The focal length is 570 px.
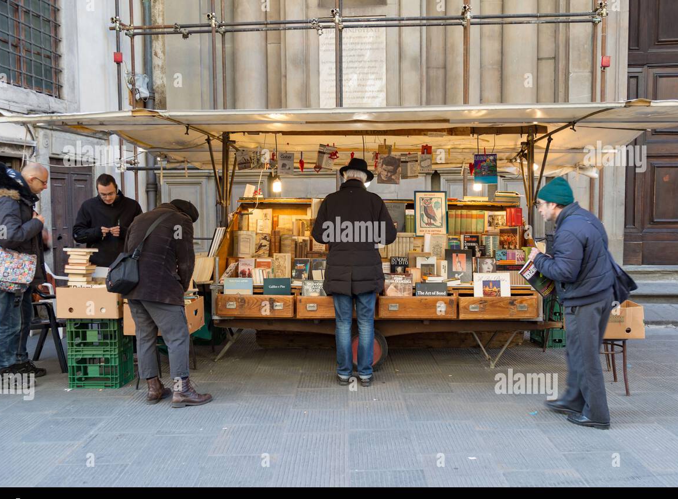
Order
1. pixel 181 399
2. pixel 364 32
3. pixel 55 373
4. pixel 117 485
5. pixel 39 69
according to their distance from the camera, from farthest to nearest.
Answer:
pixel 364 32, pixel 39 69, pixel 55 373, pixel 181 399, pixel 117 485

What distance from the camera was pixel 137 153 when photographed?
7953 millimetres

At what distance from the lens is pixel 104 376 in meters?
5.35

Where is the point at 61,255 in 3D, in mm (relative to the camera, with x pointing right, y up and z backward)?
(-4297, -97, -8929)

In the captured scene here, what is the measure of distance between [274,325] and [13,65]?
544cm

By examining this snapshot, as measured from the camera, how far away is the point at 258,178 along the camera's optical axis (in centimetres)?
1084

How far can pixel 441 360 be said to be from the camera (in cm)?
624

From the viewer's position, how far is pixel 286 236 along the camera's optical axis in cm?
646

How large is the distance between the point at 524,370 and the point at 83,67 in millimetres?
8358

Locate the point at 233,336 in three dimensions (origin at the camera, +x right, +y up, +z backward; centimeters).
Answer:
(-122, -100, -656)

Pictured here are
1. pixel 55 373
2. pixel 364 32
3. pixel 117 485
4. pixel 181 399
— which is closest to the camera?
pixel 117 485

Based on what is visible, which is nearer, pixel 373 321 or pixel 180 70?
pixel 373 321

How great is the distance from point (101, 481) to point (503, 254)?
4295 mm

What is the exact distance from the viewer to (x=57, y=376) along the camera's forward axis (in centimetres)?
580

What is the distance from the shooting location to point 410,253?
19.9 ft

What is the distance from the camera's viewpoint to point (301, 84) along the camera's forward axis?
1077 cm

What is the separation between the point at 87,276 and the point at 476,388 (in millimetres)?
3790

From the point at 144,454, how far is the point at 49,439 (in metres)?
0.85

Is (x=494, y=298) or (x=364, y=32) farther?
(x=364, y=32)

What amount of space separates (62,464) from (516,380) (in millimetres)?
3954

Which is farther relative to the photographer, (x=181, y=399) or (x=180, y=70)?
(x=180, y=70)
